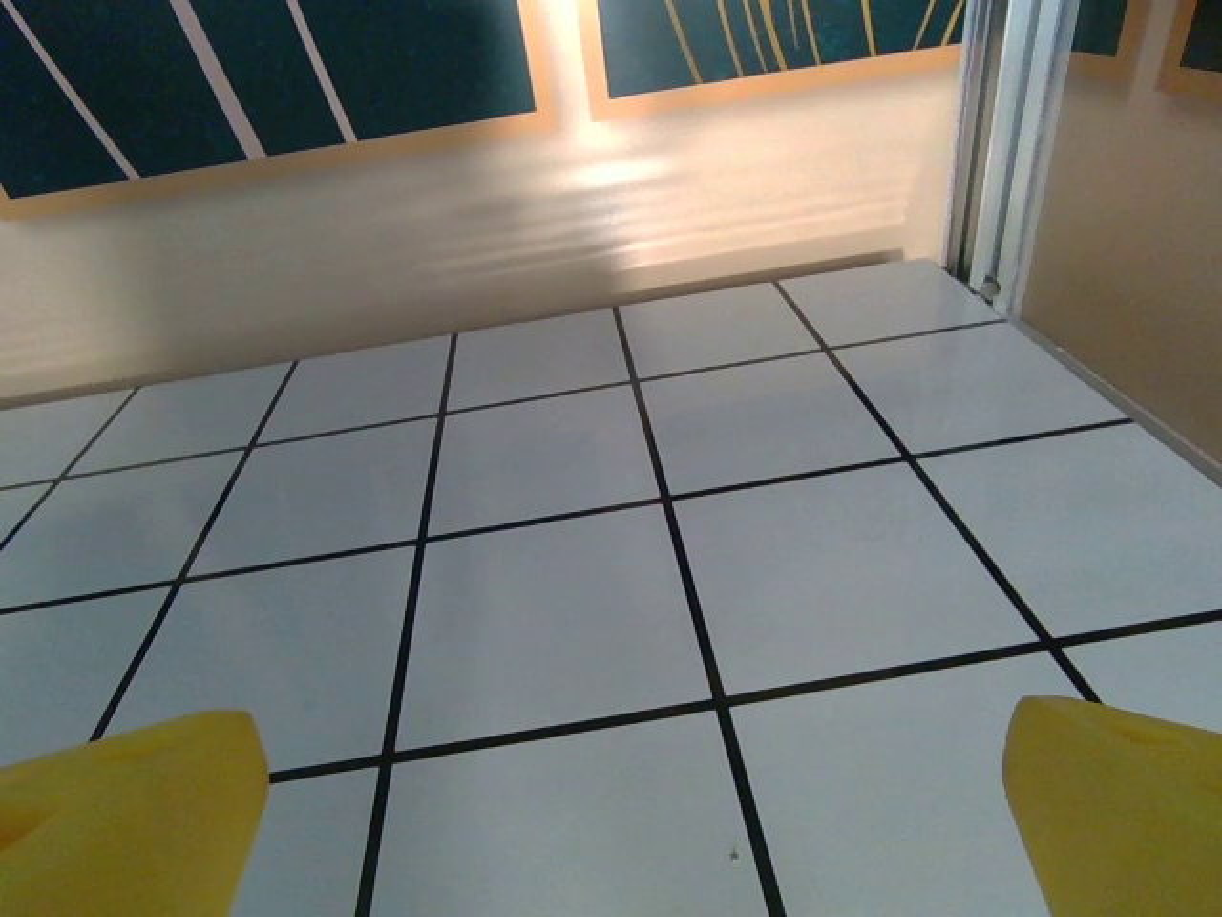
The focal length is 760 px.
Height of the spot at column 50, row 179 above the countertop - 4.7 in
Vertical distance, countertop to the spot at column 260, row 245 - 2.5 in
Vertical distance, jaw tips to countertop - 4.2 in
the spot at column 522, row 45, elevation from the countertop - 5.8 in
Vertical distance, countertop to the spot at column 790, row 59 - 4.6 in
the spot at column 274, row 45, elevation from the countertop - 6.5 in
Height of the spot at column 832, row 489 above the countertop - 0.0 in
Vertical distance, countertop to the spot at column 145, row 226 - 3.3 in
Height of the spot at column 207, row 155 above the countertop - 4.6 in
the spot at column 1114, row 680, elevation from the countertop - 0.0 in
